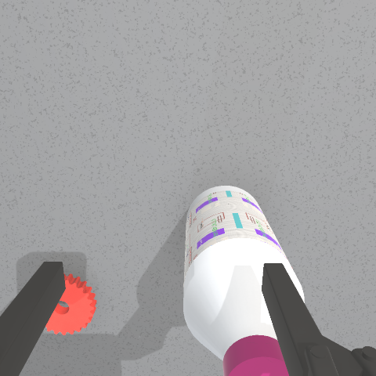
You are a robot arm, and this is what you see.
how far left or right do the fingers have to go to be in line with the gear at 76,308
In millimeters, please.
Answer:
92 mm left
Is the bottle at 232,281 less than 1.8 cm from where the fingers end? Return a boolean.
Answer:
false
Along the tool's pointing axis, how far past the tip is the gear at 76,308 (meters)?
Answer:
0.142 m
